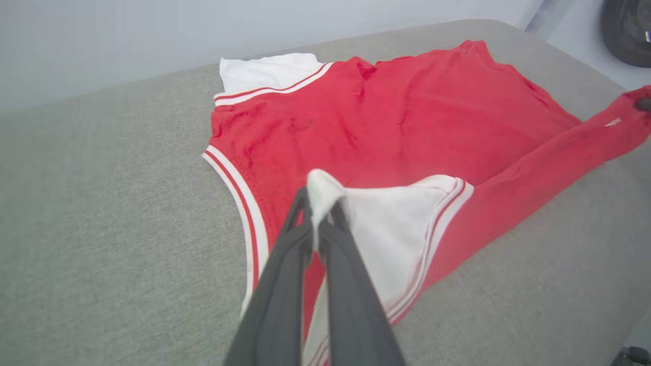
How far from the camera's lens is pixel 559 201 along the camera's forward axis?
25.3 cm

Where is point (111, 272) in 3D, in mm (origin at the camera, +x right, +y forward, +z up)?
(-156, 172, -71)

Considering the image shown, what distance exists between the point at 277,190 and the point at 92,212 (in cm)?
15.5

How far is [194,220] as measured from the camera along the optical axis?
19.9cm

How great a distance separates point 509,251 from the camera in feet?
0.708

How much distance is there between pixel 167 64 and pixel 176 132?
0.306 metres

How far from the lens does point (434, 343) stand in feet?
0.564

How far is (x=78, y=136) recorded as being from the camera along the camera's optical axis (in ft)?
0.828

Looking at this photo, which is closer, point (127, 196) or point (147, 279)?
point (147, 279)

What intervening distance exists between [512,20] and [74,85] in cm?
126.8

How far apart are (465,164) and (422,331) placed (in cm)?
16.5

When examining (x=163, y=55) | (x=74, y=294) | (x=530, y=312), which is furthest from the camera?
(x=163, y=55)

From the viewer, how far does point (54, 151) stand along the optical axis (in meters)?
0.238

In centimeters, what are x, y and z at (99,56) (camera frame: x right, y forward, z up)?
(-39.1, 40.7, 20.4)

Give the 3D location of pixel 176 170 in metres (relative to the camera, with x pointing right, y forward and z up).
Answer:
(-0.138, 0.228, 0.004)

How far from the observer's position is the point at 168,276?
17.4cm

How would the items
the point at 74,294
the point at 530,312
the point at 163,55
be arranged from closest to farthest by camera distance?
the point at 74,294
the point at 530,312
the point at 163,55

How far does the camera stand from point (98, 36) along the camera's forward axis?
0.387 metres

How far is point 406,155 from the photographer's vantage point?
0.837 ft

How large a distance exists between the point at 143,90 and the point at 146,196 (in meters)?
0.181

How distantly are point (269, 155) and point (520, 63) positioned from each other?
0.467 meters

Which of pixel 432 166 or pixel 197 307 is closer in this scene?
pixel 197 307

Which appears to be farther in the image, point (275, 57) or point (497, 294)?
point (275, 57)
